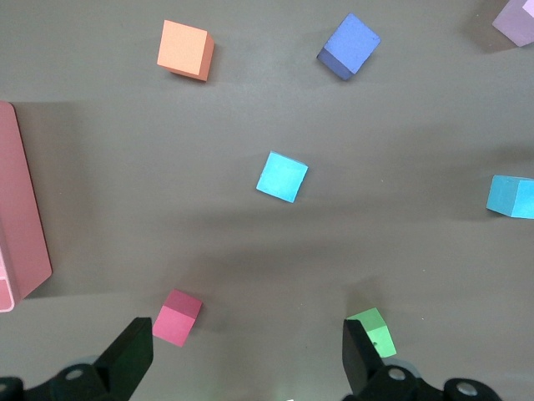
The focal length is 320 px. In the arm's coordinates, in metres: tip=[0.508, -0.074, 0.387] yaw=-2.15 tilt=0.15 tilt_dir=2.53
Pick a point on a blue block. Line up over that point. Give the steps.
Blue block: at (282, 175)
Going straight down, the gripper lands at: (263, 192)
Offset right in the picture ≈ 0.029 m
Offset up in the picture ≈ 0.026 m
Picture right, in the arm's axes = (cos(yaw), sin(yaw)) = (cos(-2.15), sin(-2.15)) = (-0.547, -0.837)
Picture up, in the arm's axes = (-sin(yaw), cos(yaw)) = (0.837, -0.547)
Move = offset right × picture right + offset up × picture up = 0.029 × (-0.547, -0.837) + 0.026 × (0.837, -0.547) = (0.006, -0.038) m
Target = tip + move = (0.508, -0.074) + (0.006, -0.038) = (0.514, -0.112) m
Distance to move = √(0.006² + (-0.038)²) = 0.038 m
Already lined up (within 0.02 m)? 0.038 ≥ 0.02, so no
